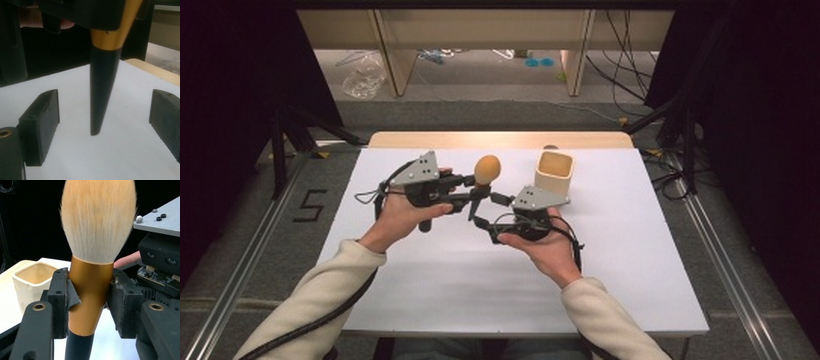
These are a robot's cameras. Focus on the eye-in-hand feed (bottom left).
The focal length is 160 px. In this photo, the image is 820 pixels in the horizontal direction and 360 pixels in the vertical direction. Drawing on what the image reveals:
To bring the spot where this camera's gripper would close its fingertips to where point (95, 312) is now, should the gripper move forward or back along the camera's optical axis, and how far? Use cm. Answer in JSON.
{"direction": "back", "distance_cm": 1.8}

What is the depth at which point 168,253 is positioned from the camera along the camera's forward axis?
5.93 inches

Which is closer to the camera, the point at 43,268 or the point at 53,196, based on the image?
the point at 43,268

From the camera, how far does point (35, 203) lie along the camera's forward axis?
1.09m

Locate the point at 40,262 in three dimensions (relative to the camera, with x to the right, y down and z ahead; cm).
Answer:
(-11.0, -1.7, 34.9)

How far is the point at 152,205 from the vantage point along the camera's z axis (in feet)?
2.87

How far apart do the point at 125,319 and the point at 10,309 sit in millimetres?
370

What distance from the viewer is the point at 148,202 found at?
2.870ft

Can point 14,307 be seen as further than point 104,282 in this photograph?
Yes

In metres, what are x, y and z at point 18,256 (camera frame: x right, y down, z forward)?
(-0.624, -0.115, 1.365)

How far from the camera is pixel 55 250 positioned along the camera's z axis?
122.0 cm

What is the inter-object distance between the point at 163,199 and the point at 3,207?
1.05 m

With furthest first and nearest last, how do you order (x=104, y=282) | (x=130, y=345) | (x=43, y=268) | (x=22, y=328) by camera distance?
(x=43, y=268)
(x=130, y=345)
(x=104, y=282)
(x=22, y=328)

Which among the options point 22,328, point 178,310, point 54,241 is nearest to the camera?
point 22,328

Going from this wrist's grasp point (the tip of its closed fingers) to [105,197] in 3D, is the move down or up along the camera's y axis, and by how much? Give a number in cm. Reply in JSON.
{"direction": "up", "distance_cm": 3.6}

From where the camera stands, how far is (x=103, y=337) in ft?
1.05

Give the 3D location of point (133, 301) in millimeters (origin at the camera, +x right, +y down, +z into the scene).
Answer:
(18, 13, 72)

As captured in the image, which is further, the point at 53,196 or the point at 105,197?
the point at 53,196

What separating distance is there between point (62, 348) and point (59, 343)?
0.44 inches

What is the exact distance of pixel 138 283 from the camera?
0.593 ft

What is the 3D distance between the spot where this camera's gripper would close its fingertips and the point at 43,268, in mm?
258

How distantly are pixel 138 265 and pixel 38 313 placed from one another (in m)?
0.16

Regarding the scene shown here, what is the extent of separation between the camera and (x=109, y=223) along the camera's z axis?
0.225 feet

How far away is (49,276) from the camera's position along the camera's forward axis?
0.35 metres

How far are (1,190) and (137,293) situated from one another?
51.15 inches

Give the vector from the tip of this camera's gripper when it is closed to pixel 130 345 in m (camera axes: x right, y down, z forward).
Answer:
(0.075, 0.132, 0.195)

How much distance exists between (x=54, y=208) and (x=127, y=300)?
110.9cm
